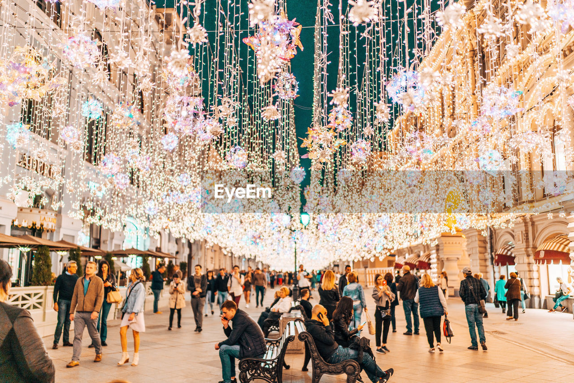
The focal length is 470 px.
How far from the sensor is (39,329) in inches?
475

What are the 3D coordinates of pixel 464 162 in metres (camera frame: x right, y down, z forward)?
(9.39, -1.53, 24.86)

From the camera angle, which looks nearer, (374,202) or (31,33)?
(31,33)

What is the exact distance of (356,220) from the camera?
3156 cm

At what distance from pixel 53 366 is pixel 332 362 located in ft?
15.3

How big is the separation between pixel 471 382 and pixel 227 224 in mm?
23176

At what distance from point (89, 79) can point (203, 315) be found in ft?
49.9

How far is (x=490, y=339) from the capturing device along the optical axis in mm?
12414

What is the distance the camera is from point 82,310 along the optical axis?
874 centimetres

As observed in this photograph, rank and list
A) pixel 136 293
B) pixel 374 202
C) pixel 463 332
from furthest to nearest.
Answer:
pixel 374 202 → pixel 463 332 → pixel 136 293

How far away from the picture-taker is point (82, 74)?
80.2 ft

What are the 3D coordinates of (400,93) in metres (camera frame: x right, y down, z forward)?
(2.09, -1.79, 8.62)

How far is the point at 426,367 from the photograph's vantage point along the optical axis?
8.58 m

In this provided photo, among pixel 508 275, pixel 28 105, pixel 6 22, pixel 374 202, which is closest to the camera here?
pixel 6 22

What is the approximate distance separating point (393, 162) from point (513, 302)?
22.4 ft

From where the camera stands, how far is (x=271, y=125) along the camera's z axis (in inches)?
1136

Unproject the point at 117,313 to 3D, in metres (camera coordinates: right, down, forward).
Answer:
(-6.49, 4.65, 17.94)

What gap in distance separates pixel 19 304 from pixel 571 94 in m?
20.3

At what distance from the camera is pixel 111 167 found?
27.3 m

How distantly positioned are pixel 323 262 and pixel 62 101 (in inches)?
1452

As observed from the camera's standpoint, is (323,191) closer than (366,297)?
No

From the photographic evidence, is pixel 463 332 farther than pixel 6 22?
No

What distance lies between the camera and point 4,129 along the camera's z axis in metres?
18.5
